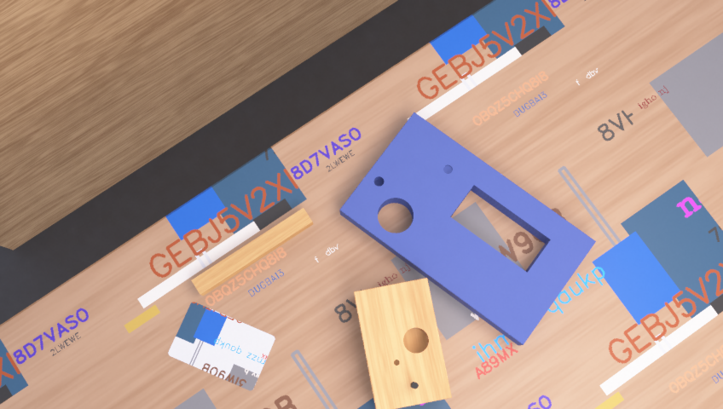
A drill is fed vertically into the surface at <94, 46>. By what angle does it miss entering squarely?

about 90°

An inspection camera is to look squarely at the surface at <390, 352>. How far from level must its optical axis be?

about 90°

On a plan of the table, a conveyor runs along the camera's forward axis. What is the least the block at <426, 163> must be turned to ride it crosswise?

about 37°

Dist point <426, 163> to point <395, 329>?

about 6.3 inches

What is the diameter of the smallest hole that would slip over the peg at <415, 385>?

about 0.2 inches

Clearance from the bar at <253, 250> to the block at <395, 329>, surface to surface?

about 3.1 inches

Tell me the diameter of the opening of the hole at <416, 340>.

about 0.9 inches

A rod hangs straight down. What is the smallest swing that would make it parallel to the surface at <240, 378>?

about 90°

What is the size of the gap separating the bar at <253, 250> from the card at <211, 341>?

about 0.3 inches

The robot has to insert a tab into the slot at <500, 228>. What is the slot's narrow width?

about 1.5 inches

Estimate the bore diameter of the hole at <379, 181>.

about 0.4 inches

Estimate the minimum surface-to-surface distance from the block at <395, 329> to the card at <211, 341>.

about 3.1 inches

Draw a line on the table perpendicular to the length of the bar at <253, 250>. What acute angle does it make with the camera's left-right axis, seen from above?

about 57°

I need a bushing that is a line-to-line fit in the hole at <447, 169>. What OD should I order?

about 0.3 inches

